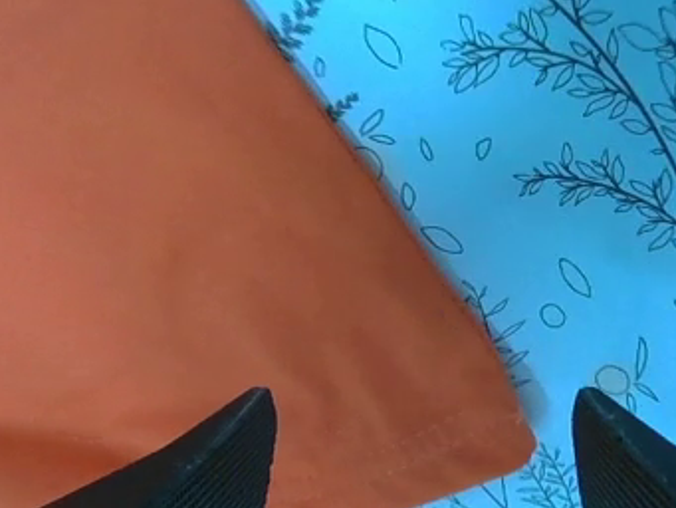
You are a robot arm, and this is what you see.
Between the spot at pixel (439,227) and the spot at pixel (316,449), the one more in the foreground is the spot at pixel (439,227).
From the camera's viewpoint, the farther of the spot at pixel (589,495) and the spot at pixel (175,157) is the spot at pixel (175,157).
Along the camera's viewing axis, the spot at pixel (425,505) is 22 centimetres out.
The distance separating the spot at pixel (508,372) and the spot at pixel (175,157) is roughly 10 centimetres.
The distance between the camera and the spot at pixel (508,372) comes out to 19 centimetres.
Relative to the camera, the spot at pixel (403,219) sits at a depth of 18 centimetres.
